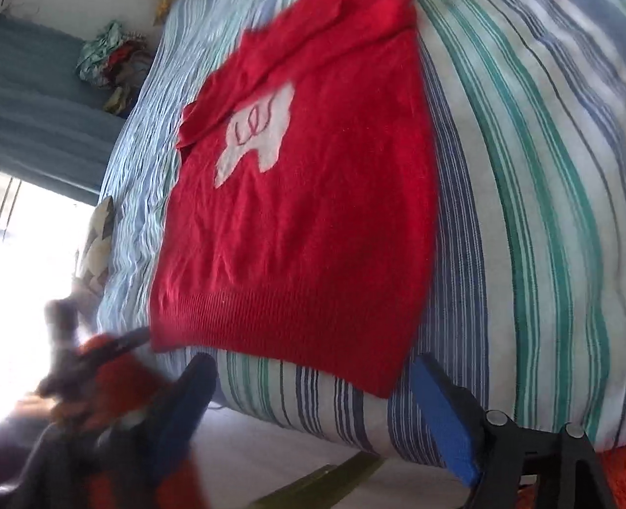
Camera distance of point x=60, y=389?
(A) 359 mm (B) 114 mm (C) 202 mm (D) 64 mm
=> C
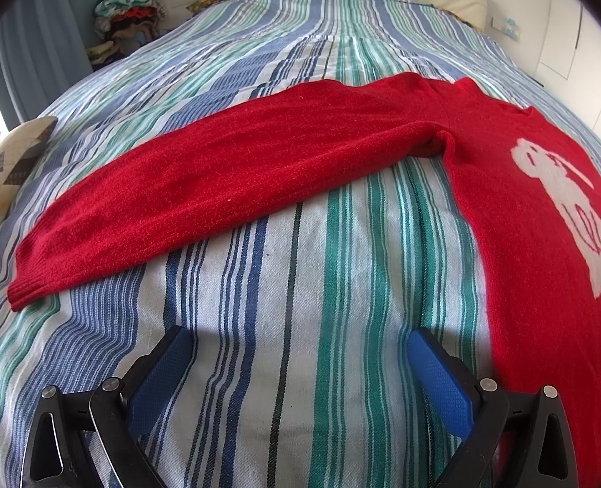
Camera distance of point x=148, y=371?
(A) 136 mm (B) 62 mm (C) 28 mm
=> B
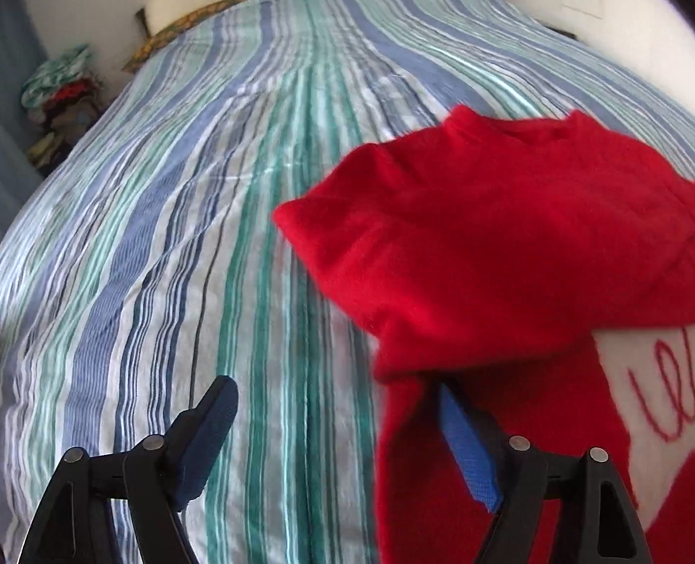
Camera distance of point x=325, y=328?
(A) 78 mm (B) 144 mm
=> B
